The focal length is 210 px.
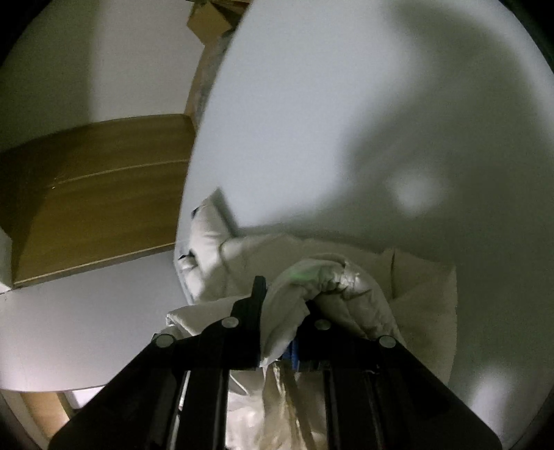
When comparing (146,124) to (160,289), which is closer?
(160,289)

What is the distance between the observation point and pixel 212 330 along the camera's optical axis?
7.6cm

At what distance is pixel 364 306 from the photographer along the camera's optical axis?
0.277 ft

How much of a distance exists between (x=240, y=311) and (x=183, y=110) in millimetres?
1792

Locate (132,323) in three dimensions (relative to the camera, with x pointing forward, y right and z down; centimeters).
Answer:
(66.8, -58.6, 38.5)

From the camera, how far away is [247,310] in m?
0.091

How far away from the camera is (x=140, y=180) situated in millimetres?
1008

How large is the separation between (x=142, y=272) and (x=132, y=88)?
124.7cm

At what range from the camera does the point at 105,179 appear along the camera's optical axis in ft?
2.935

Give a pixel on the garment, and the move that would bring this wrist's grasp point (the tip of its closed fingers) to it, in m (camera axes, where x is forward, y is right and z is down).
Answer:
(346, 287), offset (-0.038, 0.032, -0.010)

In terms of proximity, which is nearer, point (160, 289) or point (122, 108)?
point (160, 289)

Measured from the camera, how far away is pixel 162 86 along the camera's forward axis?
110.1cm

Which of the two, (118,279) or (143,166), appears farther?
(143,166)

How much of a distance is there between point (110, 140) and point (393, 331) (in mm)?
1623

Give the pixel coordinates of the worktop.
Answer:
(346, 104)

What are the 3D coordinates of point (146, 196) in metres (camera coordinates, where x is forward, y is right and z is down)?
(0.982, -0.687, -0.176)

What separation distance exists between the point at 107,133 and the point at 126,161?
36.5 centimetres

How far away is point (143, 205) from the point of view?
949 mm

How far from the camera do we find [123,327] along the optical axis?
63.7 centimetres
